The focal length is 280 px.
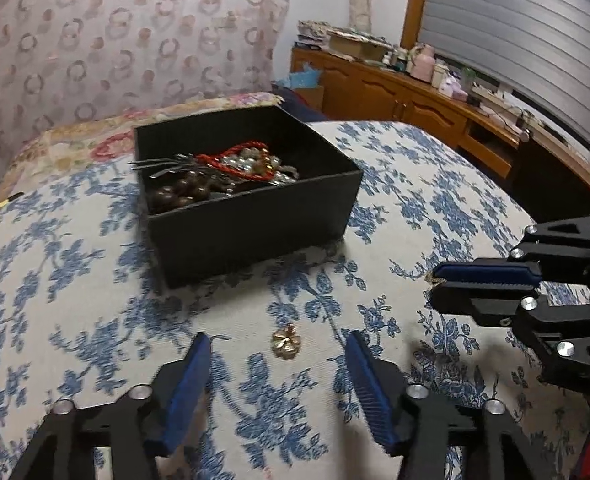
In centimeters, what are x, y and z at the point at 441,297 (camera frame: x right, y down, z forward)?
(7.0, 2.6, 11.9)

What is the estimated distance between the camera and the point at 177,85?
5.511 feet

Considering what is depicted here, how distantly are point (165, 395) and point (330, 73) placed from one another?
204.4 cm

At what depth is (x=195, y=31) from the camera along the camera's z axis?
1470 millimetres

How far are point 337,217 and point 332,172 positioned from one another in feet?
0.110

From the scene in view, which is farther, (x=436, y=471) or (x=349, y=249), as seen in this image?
(x=349, y=249)

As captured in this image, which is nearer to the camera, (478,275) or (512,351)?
(478,275)

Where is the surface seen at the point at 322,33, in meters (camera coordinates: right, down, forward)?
(0.229, -1.552, 1.690)

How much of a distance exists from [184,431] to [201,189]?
0.537 feet

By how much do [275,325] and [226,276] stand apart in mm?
44

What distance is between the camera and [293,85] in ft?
5.645

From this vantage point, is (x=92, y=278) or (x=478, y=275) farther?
(x=92, y=278)

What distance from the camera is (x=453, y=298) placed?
0.379ft

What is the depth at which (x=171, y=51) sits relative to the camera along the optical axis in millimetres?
1486

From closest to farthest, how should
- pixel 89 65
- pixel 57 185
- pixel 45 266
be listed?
pixel 45 266, pixel 57 185, pixel 89 65

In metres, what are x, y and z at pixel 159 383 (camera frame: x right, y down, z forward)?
(-0.042, 0.044, 0.073)

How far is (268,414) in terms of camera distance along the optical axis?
0.114 meters

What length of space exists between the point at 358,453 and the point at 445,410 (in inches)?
2.65

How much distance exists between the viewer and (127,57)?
1336mm

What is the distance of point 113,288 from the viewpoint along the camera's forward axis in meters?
0.149

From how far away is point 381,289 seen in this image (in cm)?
17.7

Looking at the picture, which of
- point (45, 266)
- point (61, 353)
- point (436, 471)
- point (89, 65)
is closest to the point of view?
point (436, 471)

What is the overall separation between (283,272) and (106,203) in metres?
0.167
